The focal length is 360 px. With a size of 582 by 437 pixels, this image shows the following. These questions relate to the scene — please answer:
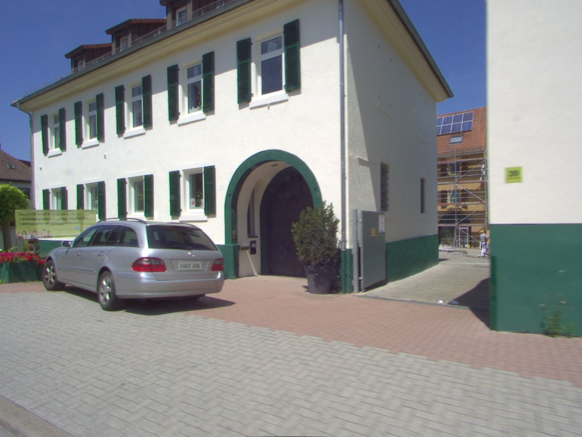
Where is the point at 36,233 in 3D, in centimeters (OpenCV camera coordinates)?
(-739, 42, 1032)

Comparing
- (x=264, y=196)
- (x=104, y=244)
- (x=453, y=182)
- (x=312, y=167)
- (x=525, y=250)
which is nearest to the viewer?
(x=525, y=250)

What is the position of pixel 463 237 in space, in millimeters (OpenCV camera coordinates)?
(17114, 1880, 35454)

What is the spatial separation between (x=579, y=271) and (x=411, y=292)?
5.55 meters

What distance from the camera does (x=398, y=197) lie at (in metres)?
12.7

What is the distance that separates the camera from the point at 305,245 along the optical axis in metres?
8.76

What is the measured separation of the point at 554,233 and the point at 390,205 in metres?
7.42

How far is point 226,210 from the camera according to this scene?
37.7ft

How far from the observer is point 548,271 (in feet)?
15.4

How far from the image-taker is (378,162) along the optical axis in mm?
11080

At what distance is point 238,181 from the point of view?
1125 cm

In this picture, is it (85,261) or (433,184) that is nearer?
(85,261)

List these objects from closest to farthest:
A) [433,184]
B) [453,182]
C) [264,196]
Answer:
[264,196] < [433,184] < [453,182]

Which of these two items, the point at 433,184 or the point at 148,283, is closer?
the point at 148,283

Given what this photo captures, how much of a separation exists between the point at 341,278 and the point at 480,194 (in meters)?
30.7

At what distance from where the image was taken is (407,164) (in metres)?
13.9

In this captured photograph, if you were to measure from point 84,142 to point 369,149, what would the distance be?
13088 mm

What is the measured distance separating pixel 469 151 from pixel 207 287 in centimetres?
3511

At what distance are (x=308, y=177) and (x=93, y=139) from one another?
11.7 metres

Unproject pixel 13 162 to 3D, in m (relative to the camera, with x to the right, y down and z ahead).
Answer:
(-29.55, -5.69, 37.97)

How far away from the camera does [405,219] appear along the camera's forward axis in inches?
532

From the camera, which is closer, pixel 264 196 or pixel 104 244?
pixel 104 244

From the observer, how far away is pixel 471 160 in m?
34.1
